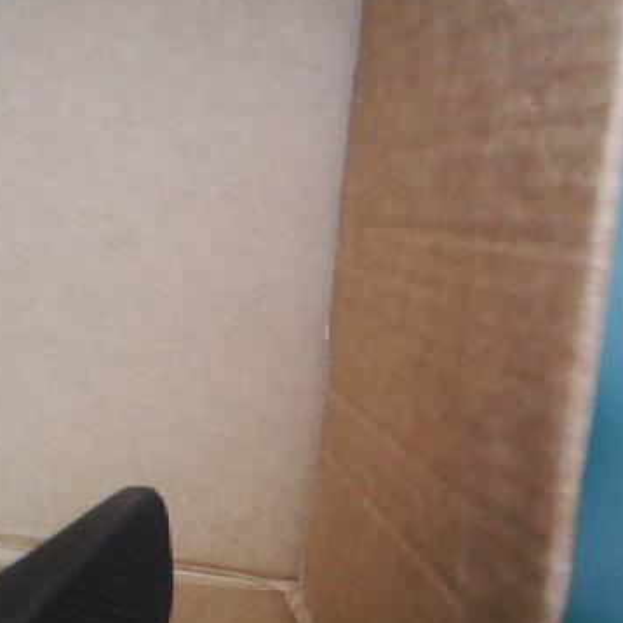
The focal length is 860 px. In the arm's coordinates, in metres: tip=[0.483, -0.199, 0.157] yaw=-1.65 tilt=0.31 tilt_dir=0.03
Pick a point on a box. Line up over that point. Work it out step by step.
Box: pixel (126, 141)
Going straight down, the gripper lands at: (448, 445)
Gap right in the image ≈ -0.076 m
Gap up in the image ≈ 0.069 m
Image right, in the arm's axes = (cos(yaw), sin(yaw)) = (cos(-1.65), sin(-1.65)) = (-0.079, -0.997)
Image up, in the arm's axes = (-sin(yaw), cos(yaw)) = (0.997, -0.079)
Move = gap right * image right + gap up * image up = -0.076 * (-0.079, -0.997) + 0.069 * (0.997, -0.079) = (0.075, 0.070) m
Target = tip + move = (0.483, -0.199) + (0.075, 0.070) = (0.558, -0.129) m
Distance to move = sqrt(0.075^2 + 0.070^2) = 0.103 m
Lined up to begin with (within 0.02 m)? 0.103 >= 0.02, so no
